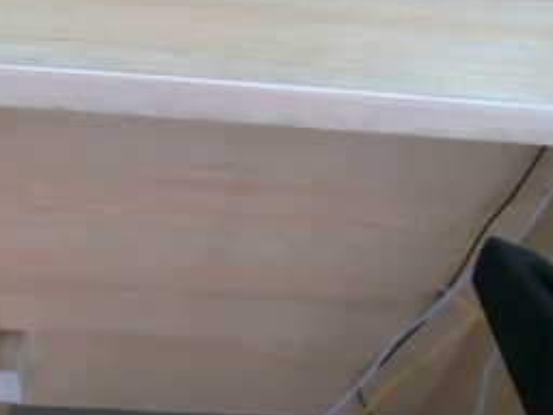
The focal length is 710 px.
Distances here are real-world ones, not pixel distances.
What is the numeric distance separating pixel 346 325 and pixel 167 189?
389mm

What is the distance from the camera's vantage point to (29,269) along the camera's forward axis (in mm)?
983

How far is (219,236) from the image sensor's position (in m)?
0.990

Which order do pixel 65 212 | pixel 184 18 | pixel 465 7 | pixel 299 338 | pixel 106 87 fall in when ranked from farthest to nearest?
pixel 299 338
pixel 65 212
pixel 465 7
pixel 184 18
pixel 106 87

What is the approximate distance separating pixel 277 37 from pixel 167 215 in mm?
635

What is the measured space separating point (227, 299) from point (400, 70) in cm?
77.2

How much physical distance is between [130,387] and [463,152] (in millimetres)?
652

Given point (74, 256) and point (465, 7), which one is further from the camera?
point (74, 256)

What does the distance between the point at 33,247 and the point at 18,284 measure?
0.266ft

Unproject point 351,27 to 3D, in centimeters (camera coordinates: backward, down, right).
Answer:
(-36.0, -8.4, 3.3)

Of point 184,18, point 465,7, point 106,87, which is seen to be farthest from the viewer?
point 465,7

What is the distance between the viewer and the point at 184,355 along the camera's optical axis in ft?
3.751

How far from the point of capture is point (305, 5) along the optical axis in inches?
14.58

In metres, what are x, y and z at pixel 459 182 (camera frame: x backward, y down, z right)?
(-0.982, -0.028, 0.228)

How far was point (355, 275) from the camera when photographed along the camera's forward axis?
1069 mm

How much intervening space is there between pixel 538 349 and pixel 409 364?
1.125 meters

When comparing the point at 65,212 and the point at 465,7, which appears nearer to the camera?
the point at 465,7

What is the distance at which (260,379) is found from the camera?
3.961ft

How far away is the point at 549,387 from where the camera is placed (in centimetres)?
12.0

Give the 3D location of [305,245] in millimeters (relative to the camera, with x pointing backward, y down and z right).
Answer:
(-1019, 56, 36)

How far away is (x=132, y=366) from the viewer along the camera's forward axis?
1146 millimetres

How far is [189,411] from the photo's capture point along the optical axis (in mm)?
1234

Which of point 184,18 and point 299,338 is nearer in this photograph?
point 184,18
